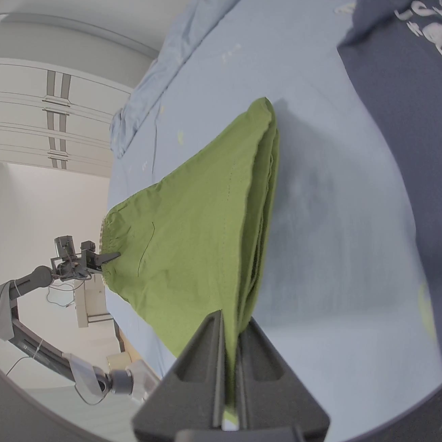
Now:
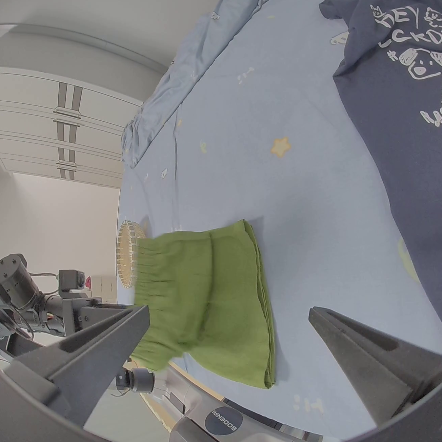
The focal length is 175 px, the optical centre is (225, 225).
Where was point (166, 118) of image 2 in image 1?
[152, 105]
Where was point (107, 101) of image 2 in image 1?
[96, 88]
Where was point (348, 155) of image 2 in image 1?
[357, 151]
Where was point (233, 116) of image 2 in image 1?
[215, 100]
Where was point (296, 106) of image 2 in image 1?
[289, 84]
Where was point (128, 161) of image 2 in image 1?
[115, 151]
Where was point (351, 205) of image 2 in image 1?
[358, 223]
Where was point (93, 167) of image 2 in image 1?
[84, 156]
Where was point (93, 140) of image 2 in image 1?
[83, 129]
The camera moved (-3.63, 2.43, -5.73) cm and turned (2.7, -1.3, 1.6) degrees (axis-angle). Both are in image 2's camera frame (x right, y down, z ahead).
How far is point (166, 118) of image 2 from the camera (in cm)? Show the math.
Match in image 1: (152, 105)
Lens distortion: too large to triangulate
Depth by eye ≈ 66.1 cm
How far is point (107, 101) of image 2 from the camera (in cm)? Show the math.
Match in image 1: (96, 88)
Lens distortion: too large to triangulate
Depth by eye ≈ 97.0 cm
